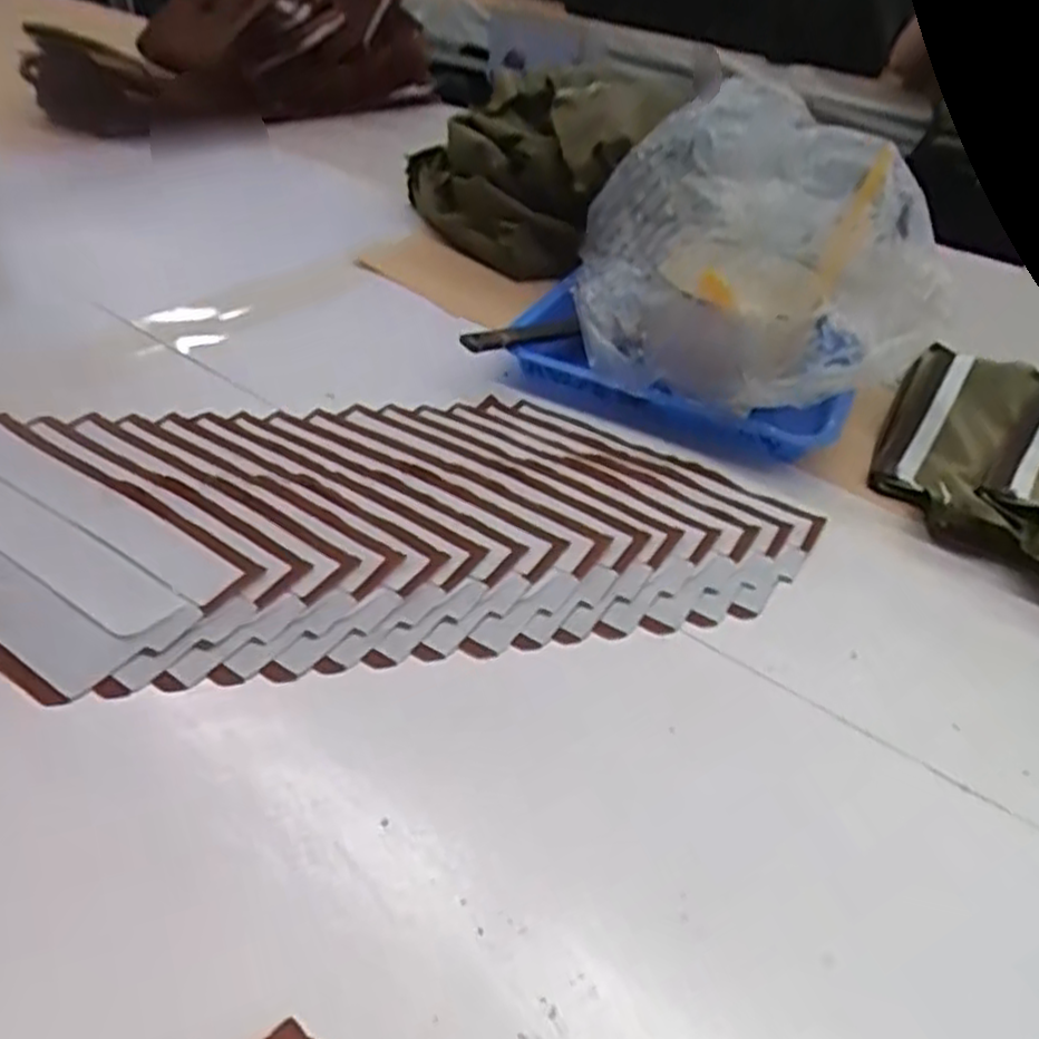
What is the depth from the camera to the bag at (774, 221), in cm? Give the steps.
Opposite edges: (574, 283), (948, 283)
True span across the line of sight ≈ 27.6 cm
Apparent span = 948 − 574 = 374 px
Focal length ≈ 810 px
Depth = focal length × true span ÷ apparent span = 810 × 27.6 ÷ 374 = 59.8 cm
